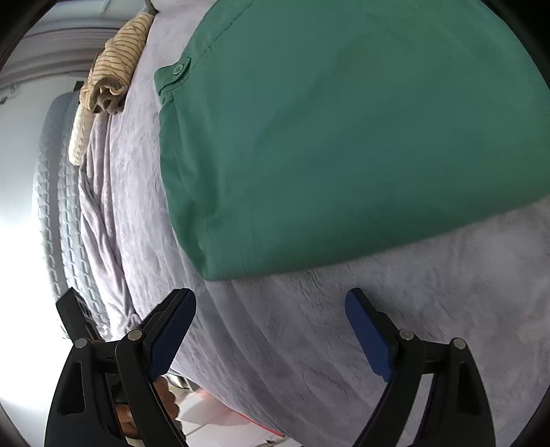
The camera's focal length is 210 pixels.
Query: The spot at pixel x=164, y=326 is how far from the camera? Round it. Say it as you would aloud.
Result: Eight centimetres.
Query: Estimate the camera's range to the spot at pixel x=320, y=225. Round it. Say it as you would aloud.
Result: Twelve centimetres.
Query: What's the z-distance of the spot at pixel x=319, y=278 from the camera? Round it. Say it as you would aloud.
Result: Fourteen centimetres.
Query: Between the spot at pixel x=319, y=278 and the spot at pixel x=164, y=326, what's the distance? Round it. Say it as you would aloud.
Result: Ten centimetres.
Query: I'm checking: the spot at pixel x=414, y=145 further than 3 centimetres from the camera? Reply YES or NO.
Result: YES.
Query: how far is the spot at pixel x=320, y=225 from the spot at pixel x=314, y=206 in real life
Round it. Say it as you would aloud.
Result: One centimetre.
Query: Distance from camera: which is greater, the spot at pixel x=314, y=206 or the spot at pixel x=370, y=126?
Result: The spot at pixel x=314, y=206.
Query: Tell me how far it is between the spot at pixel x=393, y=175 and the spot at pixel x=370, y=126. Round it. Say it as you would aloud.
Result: Three centimetres.
